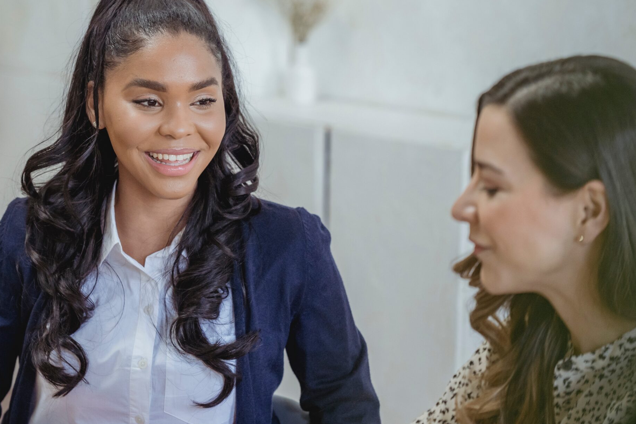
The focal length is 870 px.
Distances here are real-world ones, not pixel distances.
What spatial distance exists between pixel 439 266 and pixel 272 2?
3.94ft

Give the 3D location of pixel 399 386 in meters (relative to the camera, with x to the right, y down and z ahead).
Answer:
(0.25, 0.54, 2.68)

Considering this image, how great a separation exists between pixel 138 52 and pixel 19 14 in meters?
2.39

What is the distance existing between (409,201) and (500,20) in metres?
0.67

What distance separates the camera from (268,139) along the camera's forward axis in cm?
286

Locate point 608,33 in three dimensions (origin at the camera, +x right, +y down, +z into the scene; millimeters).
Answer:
(821, -504, 2485)

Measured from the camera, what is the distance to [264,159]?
289cm

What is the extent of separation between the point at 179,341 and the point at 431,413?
1.34 ft

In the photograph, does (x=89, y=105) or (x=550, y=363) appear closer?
(x=550, y=363)

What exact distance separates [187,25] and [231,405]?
593mm

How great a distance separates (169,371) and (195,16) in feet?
1.77

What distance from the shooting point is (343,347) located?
140 cm

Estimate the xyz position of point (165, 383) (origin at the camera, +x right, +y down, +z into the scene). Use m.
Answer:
(-0.23, 0.26, 1.31)

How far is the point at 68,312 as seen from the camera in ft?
4.33

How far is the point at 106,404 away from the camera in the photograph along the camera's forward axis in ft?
4.31

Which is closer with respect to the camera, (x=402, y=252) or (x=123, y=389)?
(x=123, y=389)

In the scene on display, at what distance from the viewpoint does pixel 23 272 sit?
1344 millimetres

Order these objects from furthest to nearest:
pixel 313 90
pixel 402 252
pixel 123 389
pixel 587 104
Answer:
pixel 313 90 > pixel 402 252 > pixel 123 389 > pixel 587 104

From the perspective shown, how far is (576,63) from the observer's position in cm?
80

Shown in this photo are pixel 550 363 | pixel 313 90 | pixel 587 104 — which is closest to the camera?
pixel 587 104

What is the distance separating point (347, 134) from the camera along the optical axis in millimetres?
2676

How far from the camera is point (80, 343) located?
133 cm

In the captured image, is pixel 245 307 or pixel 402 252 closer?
pixel 245 307
